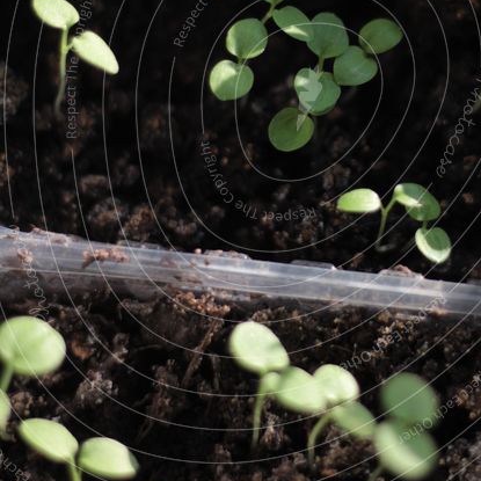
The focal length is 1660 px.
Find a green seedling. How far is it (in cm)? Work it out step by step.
Location: (259, 363)
Endpoints: (254, 321), (254, 447)
Apparent span = 447 - 321 = 126 px
Real span ≈ 1.9 cm
Distance = focal length · real span / apparent span = 1660 · 1.9 / 126 = 25.0 cm
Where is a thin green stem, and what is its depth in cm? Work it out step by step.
Location: (62, 71)
Endpoints: (57, 115), (65, 28)
Apparent span = √((65 - 57)² + (115 - 28)²) = 87 px
Real span ≈ 1.5 cm
Distance = focal length · real span / apparent span = 1660 · 1.5 / 87 = 28.6 cm
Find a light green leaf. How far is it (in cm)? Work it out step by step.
Location: (405, 452)
Endpoints: (374, 432), (432, 469)
Apparent span = √((432 - 374)² + (469 - 432)²) = 69 px
Real span ≈ 1.1 cm
Distance = focal length · real span / apparent span = 1660 · 1.1 / 69 = 26.5 cm
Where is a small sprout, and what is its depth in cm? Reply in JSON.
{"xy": [75, 44], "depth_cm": 27.4}
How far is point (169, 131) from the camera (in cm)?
29.2
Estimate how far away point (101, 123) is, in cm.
29.1
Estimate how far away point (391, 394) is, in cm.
26.6
